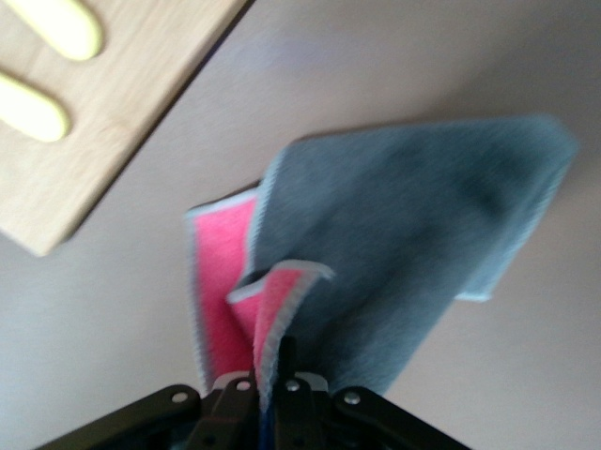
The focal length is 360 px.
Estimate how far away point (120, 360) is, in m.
0.282
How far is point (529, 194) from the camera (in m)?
0.186
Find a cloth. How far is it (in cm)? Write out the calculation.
Pixel: (366, 229)
Edge pixels: (195, 287), (526, 239)
Apparent size = sqrt((526 - 195)^2 + (287 - 239)^2) = 334 px
True size: about 19.4 cm
Depth = focal length * true size / apparent size = 360 * 19.4 / 334 = 20.9 cm
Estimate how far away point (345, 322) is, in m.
0.188
